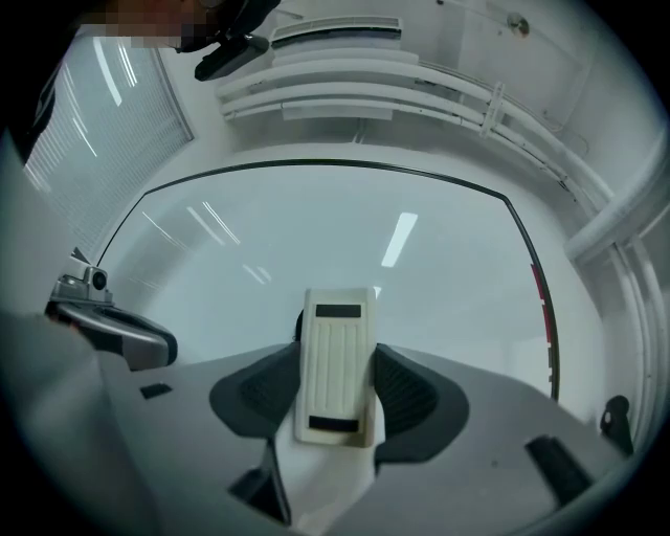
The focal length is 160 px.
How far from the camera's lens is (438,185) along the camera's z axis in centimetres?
22.7

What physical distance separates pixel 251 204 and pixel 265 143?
4.598 ft

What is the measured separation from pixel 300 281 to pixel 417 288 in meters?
0.119

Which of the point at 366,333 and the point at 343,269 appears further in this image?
the point at 343,269

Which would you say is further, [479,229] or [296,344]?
[479,229]

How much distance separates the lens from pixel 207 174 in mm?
312

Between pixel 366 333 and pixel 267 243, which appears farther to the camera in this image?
pixel 267 243

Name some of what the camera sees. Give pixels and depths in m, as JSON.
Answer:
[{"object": "whiteboard", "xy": [315, 231], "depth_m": 0.189}, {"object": "eraser", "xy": [335, 357], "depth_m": 0.091}]

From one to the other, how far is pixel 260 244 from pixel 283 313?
0.314ft

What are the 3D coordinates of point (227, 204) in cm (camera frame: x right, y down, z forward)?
(-18.8, -10.7, 23.4)

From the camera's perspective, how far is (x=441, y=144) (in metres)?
1.004

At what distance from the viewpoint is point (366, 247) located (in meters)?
0.175

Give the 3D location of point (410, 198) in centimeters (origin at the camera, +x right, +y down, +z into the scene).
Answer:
(11.1, -10.0, 21.2)

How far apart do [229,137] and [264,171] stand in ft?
4.915

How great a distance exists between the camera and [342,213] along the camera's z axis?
0.663 ft

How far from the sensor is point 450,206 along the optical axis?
203mm

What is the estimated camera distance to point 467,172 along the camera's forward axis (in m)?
0.802

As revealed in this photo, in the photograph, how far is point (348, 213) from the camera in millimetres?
202
